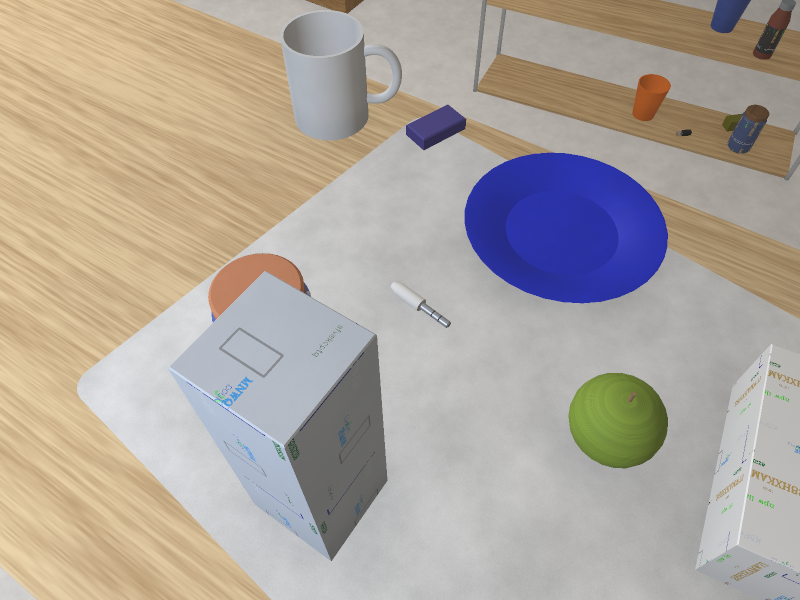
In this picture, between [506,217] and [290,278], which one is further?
[506,217]

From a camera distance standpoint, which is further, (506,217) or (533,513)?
(506,217)

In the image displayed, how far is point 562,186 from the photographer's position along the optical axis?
61.0 cm

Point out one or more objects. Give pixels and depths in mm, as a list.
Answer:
- block (435, 127): 646 mm
- mug (331, 78): 600 mm

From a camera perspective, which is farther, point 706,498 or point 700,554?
point 706,498

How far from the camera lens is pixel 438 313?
0.522 meters

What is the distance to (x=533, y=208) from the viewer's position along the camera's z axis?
0.596 metres

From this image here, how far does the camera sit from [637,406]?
41.6cm

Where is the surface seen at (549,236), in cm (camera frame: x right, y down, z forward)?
(13.7, -5.8, 57.6)

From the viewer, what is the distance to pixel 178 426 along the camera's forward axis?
476 mm

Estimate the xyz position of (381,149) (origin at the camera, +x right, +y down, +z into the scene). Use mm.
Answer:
(-19, -156, 651)

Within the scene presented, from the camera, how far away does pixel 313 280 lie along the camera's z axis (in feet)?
1.818

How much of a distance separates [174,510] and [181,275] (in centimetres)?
21.0

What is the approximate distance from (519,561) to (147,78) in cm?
64.4

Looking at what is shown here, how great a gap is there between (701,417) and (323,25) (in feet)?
1.654

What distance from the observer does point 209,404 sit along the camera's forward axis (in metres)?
0.282

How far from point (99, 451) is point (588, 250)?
0.434m

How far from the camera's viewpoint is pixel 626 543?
1.392 feet
